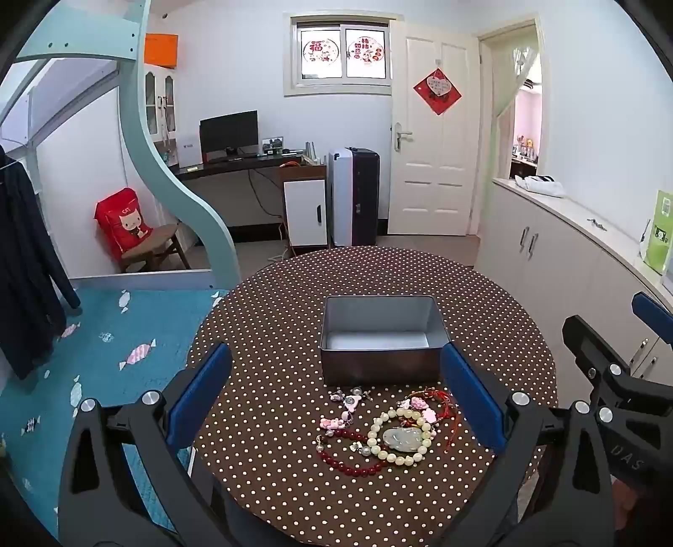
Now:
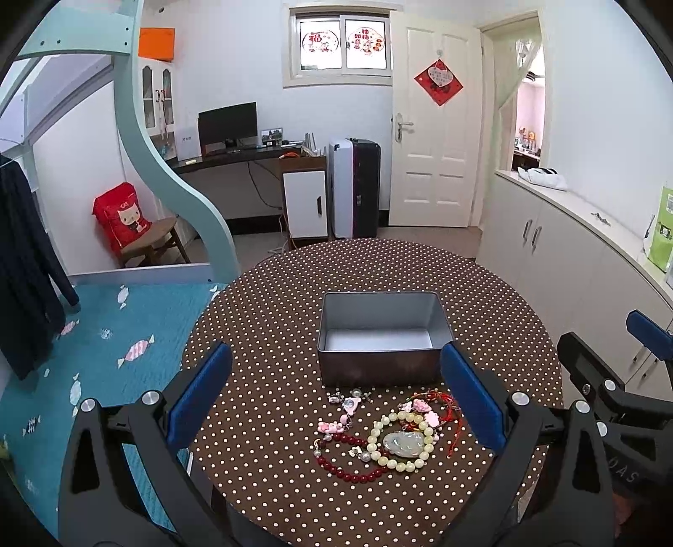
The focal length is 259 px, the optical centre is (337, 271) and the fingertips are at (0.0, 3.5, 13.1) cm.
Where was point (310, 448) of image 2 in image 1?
[312, 443]
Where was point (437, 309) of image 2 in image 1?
[434, 312]
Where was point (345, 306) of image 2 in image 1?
[346, 309]
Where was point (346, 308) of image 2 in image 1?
[347, 311]
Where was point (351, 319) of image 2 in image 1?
[351, 322]
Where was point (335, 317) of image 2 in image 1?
[336, 319]
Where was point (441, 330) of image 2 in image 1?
[438, 332]
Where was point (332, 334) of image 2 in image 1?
[333, 336]
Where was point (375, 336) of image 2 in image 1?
[375, 337]
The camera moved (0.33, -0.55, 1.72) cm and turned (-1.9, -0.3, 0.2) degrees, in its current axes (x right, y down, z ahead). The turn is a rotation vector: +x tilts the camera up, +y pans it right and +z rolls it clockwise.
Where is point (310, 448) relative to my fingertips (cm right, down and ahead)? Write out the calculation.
In image 1: (312, 443)
Lens distortion: too large to triangulate
Depth by eye ≈ 21.4 cm
Right of the camera ≈ -2.7 cm
Down from the camera ≈ 17.8 cm
From the fingertips = (right, down, depth) - fingertips = (-2.7, 17.8, 21.4) - (0.0, 3.5, 13.1) = (-2.7, 14.3, 8.3) cm
Between the fingers? no
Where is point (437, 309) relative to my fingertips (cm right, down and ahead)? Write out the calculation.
In image 1: (434, 312)
Lens distortion: small
With the camera's turn undone = (434, 312) rotated by (1.9, 0.3, -0.2) degrees = (435, 303)
Disparity in y = 303 - 309 = -6 px, too small to triangulate
Depth by eye ≈ 30.3 cm
Right of the camera ≈ 12.5 cm
Down from the camera ≈ 4.7 cm
From the fingertips = (right, down, depth) - fingertips = (12.5, 4.7, 30.3) - (0.0, 3.5, 13.1) = (12.5, 1.2, 17.2) cm
Between the fingers? no
